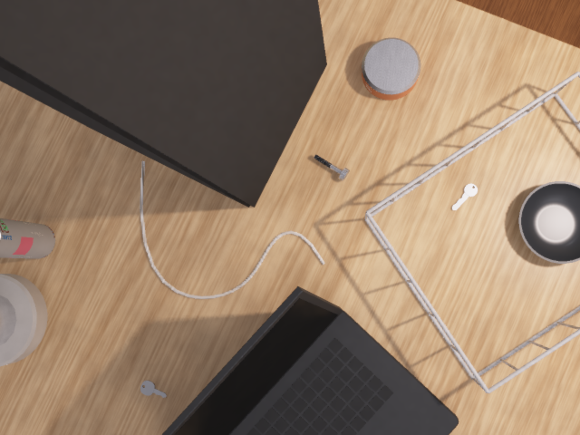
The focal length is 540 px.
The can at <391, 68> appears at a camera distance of 76.4 cm.
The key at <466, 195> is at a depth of 76.5 cm.
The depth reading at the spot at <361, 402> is 74.7 cm.
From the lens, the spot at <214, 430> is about 69.1 cm away.
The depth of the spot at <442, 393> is 74.7 cm.
